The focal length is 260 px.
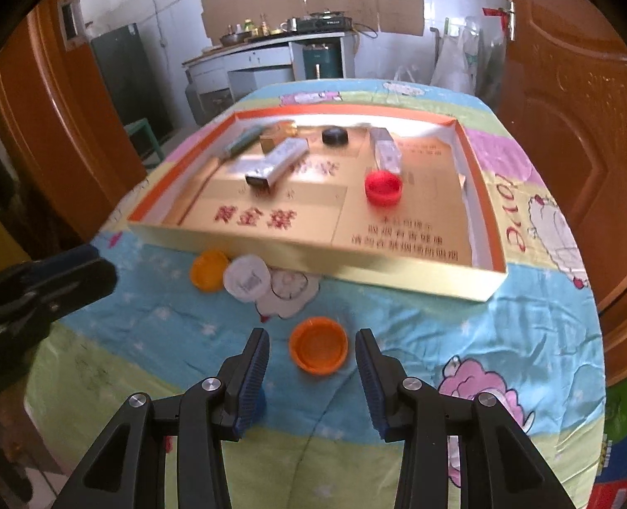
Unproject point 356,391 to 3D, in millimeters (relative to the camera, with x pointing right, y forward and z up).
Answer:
(22, 118, -71)

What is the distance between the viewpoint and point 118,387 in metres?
0.127

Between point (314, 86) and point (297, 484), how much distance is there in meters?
0.629

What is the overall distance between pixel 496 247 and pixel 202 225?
0.230m

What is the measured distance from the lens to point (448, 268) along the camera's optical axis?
0.404 ft

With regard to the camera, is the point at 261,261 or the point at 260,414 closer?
the point at 260,414

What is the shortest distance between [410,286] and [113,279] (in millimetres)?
164

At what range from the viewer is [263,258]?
0.169 meters

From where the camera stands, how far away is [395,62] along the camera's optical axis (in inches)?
56.76

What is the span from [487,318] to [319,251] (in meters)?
0.113

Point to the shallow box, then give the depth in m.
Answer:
(481, 191), 0.167 m

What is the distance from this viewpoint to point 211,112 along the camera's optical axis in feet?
5.808

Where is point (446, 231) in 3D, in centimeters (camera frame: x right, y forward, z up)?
(10.1, 17.6, 1.9)

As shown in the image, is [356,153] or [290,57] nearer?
[356,153]

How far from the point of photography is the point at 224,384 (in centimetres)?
7.6

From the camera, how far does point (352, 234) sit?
184 mm

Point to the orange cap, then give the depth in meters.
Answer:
[317,344], 0.134 meters

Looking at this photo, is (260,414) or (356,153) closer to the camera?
(260,414)

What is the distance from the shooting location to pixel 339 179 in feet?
0.723
